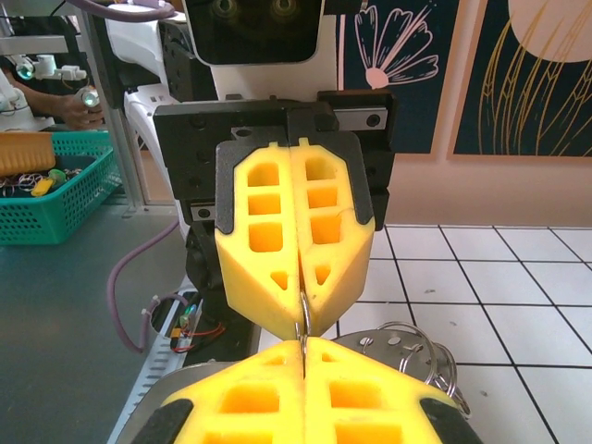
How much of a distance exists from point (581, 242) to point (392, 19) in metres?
0.49

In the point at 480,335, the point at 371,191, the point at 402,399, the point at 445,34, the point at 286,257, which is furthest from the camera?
the point at 445,34

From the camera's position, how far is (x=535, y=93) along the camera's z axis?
2.044ft

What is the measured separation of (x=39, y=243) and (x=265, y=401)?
0.69 metres

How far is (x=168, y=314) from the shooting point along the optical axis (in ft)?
1.61

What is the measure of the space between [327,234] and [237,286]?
1.32 inches

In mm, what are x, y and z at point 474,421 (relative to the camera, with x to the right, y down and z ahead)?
(178, 196, 362)

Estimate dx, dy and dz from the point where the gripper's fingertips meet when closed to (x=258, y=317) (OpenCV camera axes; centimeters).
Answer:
(-1.4, -0.5, 2.3)

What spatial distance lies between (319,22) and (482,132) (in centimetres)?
64.0

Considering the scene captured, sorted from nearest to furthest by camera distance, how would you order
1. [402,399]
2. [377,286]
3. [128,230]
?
1. [402,399]
2. [377,286]
3. [128,230]

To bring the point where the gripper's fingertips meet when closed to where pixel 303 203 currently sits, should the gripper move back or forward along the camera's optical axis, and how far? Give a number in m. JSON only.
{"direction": "forward", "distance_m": 0.026}

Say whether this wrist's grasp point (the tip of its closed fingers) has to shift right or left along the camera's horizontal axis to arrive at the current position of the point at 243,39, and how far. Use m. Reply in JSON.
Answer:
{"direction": "left", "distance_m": 0.020}

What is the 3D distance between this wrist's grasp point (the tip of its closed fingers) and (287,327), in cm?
1.4

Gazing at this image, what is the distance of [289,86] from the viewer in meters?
0.16

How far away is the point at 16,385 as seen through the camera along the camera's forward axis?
1.312 feet

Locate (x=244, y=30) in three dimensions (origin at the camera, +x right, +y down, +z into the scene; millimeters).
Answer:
(-17, -65, 121)

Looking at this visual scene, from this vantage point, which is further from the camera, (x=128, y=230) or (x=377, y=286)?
(x=128, y=230)

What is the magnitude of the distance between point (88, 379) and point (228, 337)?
0.525 ft

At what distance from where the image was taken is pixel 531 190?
707 millimetres

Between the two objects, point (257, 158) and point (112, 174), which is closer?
point (257, 158)

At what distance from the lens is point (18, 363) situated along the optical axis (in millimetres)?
423

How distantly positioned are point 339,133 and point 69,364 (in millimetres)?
445

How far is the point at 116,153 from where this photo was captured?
685 mm

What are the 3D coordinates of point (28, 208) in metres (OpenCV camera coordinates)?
(-0.416, -0.027, 0.562)

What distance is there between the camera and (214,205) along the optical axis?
17.5 cm

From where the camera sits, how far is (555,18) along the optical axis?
0.56 meters

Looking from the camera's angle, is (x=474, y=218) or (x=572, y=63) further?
(x=474, y=218)
